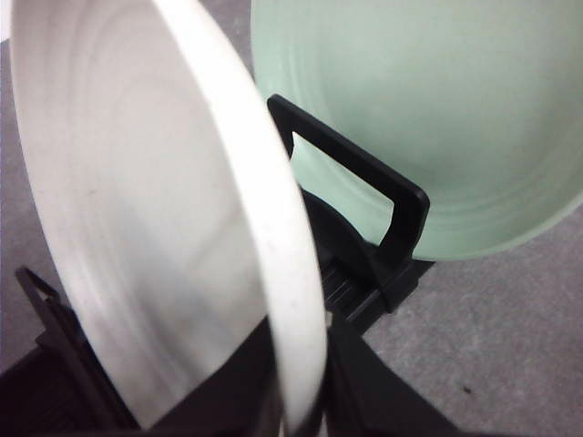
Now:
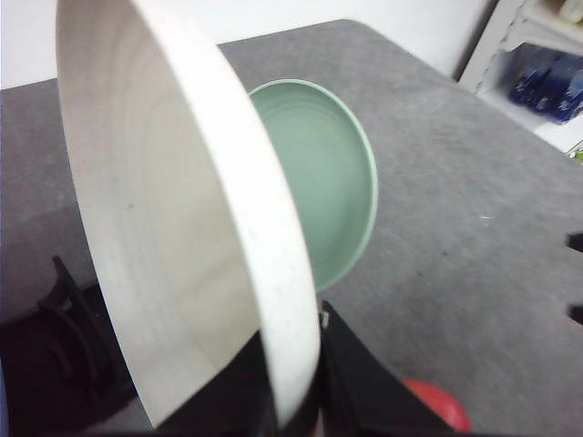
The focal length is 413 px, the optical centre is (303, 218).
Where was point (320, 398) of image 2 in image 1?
on the gripper
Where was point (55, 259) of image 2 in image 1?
[21, 270]
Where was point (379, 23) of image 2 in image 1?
out of view
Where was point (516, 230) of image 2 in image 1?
out of view
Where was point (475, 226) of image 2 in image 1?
out of view
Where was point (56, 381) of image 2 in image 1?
out of view
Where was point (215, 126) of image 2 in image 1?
moved
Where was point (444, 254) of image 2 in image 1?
out of view
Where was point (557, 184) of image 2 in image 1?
out of view
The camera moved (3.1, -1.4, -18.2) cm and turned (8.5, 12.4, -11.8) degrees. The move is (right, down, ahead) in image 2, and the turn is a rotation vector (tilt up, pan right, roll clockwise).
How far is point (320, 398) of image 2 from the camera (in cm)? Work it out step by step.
Same point in image 1: it moves with the camera, so can't triangulate
Estimated depth ≈ 9.9 cm
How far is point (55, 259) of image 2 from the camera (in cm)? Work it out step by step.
Same point in image 1: (21, 270)
Lens distortion: small
Without the rotation = (21, 270) rotated by (-8.5, -12.4, 11.8) degrees = (-158, 267)
Shift in x = -158 - 55 = -213 px
Pixels from centre = -158 - 303 = -461 px
Depth = (focal length × move right - pixels from centre × move ahead) / shift = (413 × 3.1 - (-461) × (-18.2)) / (-213) = (1280.3 - 8390.2) / (-213) = -7109.9 / (-213) = 33.4 cm
